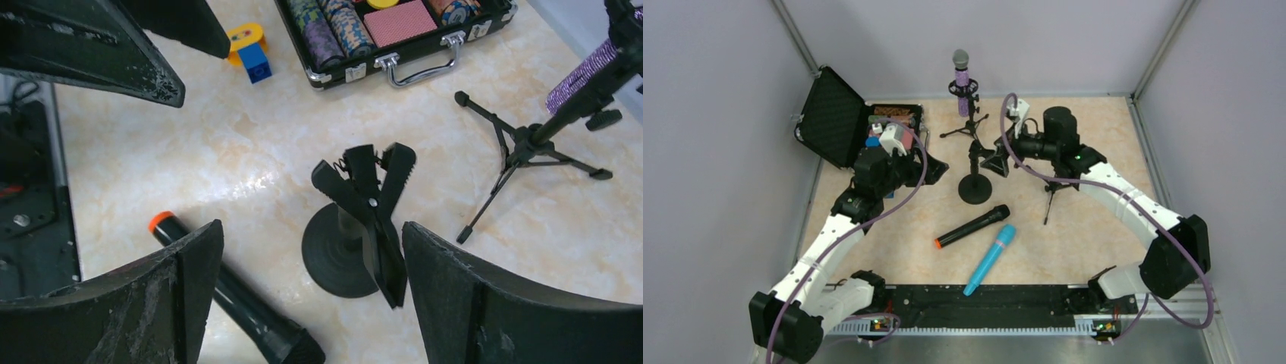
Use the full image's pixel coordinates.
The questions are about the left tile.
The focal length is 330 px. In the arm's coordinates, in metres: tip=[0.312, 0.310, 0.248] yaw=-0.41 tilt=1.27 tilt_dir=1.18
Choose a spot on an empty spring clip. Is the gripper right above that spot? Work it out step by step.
Empty spring clip: at (369, 199)
Going straight down, the gripper lands at: (325, 283)
Gap right in the image ≈ 0.027 m
Gap up in the image ≈ 0.016 m
Image right, in the arm's axes = (cos(yaw), sin(yaw)) = (cos(-0.41), sin(-0.41)) = (0.917, -0.399)
Image up, in the arm's axes = (-sin(yaw), cos(yaw)) = (0.399, 0.917)
Move = gap right * image right + gap up * image up = 0.027 * (0.917, -0.399) + 0.016 * (0.399, 0.917) = (0.031, 0.004) m
New position = tip + move = (0.312, 0.310) + (0.031, 0.004) = (0.343, 0.314) m
Distance to move = sqrt(0.031^2 + 0.004^2) = 0.031 m
Lined up (within 0.02 m)? 0.031 >= 0.02, so no
